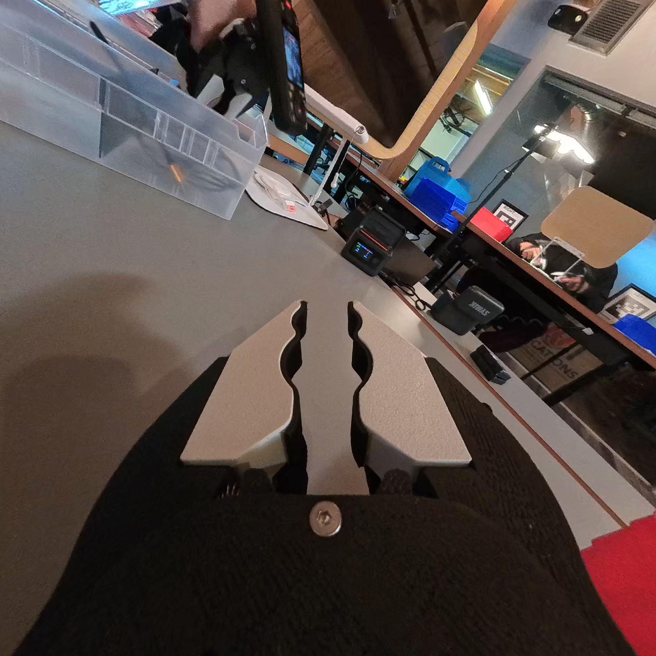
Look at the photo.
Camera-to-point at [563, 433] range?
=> 0.45 m.
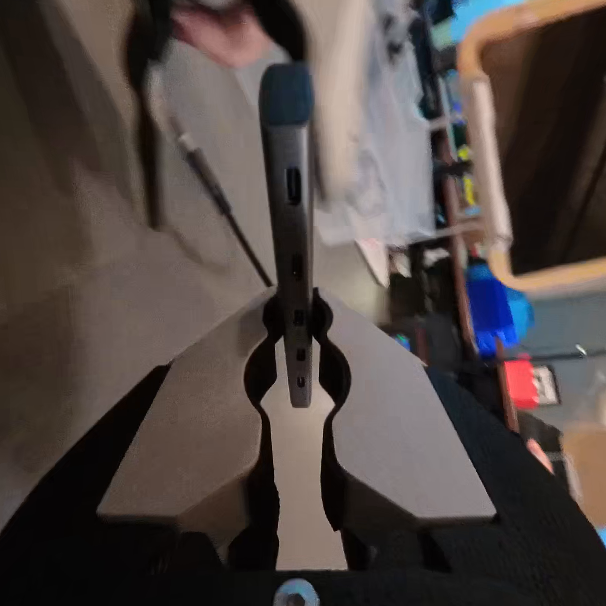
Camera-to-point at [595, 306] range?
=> 3.63 m.
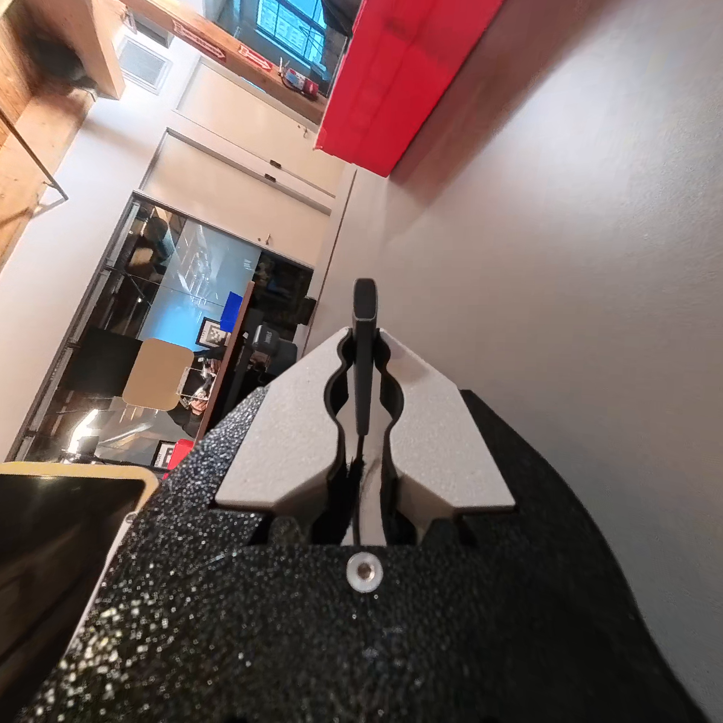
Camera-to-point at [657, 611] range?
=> 0.08 m.
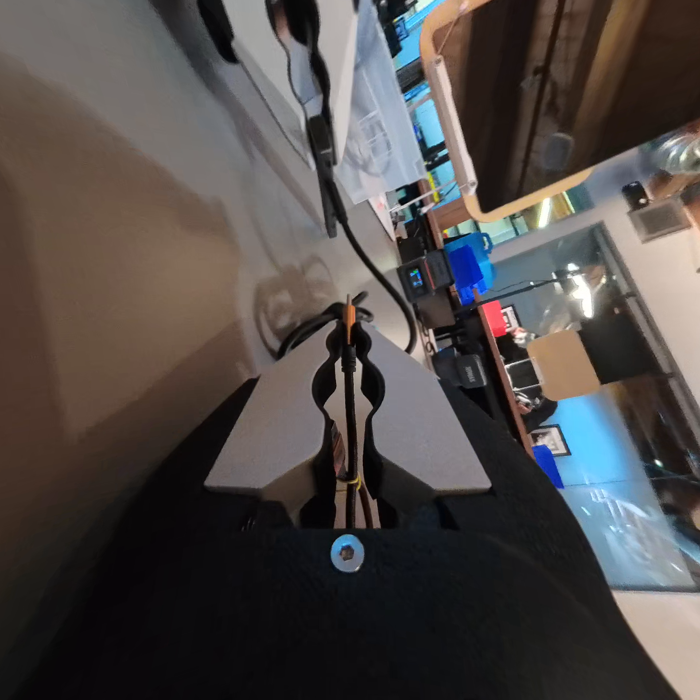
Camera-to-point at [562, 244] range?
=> 3.63 m.
